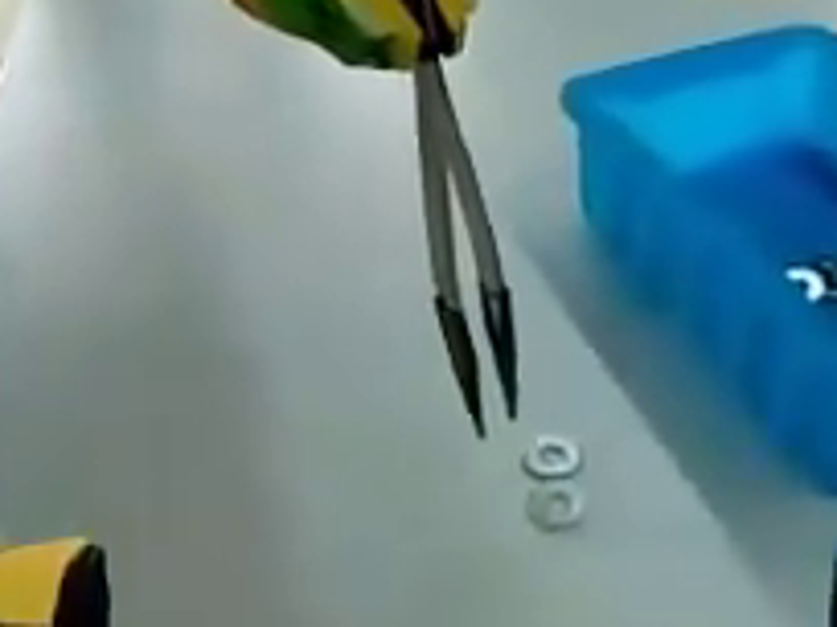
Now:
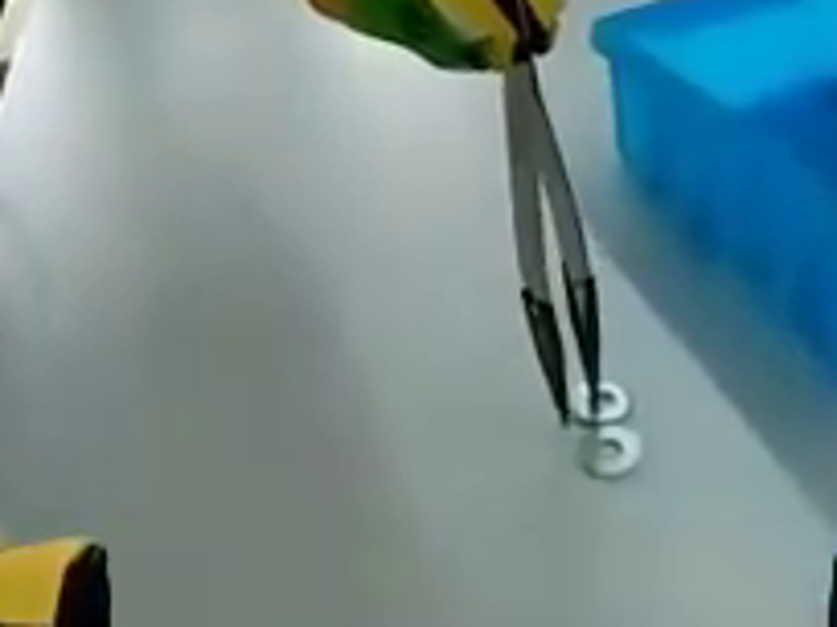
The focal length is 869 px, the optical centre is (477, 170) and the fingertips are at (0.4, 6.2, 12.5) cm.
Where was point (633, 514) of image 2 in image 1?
[579, 567]
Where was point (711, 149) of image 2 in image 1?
[672, 210]
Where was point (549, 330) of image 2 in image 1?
[462, 339]
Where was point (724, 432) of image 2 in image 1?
[668, 490]
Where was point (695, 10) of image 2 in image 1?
[666, 73]
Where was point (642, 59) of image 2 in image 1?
[610, 121]
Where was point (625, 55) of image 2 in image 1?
[594, 117]
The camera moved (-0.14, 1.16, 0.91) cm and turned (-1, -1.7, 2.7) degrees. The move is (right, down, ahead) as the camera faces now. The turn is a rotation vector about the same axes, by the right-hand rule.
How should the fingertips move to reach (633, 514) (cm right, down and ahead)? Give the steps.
Match in image 1: (579, 567)
Lens distortion: too large to triangulate
Estimated depth ≈ 18.8 cm
Right of the camera ≈ 3.6 cm
Down from the camera ≈ 8.0 cm
Offset = (right, down, depth) − fingertips = (3.6, 8.0, 18.8) − (0.4, 6.2, 12.5) = (3.2, 1.8, 6.3) cm
Between the fingers? no
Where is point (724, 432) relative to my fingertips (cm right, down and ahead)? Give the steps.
Match in image 1: (668, 490)
Lens distortion: too large to triangulate
Estimated depth ≈ 20.3 cm
Right of the camera ≈ 6.1 cm
Down from the camera ≈ 6.5 cm
Offset = (right, down, depth) − fingertips = (6.1, 6.5, 20.3) − (0.4, 6.2, 12.5) = (5.7, 0.3, 7.8) cm
Between the fingers? no
